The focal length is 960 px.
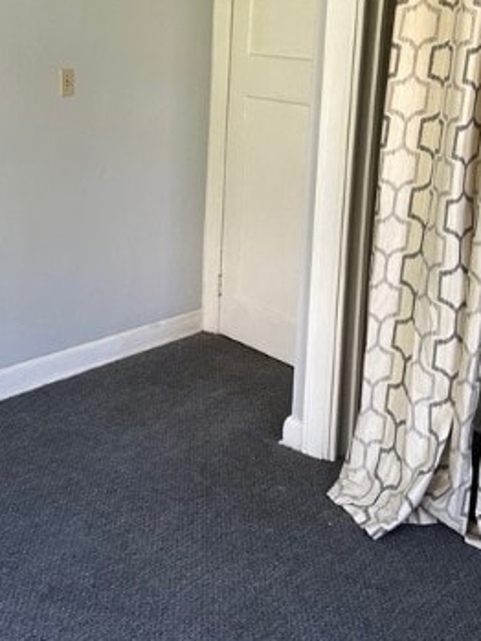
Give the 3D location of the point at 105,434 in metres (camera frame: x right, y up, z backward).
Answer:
(-0.49, -0.41, -3.54)

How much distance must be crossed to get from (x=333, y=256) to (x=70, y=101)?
126 centimetres

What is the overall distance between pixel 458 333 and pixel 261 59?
1783 mm

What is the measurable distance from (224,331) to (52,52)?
63.2 inches

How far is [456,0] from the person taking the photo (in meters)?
2.72

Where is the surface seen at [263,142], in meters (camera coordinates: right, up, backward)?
(0.10, 0.79, -4.20)

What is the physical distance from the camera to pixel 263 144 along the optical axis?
420cm

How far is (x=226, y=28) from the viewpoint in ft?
13.7

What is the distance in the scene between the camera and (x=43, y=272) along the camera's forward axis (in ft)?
12.5

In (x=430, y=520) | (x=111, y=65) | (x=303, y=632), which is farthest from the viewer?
(x=111, y=65)

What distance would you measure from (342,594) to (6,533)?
0.98 metres

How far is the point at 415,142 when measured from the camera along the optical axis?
2862 millimetres

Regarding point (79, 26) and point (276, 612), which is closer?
point (276, 612)

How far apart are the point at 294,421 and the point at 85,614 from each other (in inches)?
46.1

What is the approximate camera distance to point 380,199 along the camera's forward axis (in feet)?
9.63

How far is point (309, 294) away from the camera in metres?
3.34

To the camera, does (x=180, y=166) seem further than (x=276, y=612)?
Yes

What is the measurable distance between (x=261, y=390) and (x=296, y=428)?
516 mm

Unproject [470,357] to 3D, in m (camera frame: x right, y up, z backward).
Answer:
(0.66, -0.10, -2.87)

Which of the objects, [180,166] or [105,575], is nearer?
[105,575]

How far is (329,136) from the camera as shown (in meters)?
3.15

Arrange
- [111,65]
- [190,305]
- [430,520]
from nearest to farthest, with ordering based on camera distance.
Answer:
1. [430,520]
2. [111,65]
3. [190,305]

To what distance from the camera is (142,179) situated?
4.12 meters
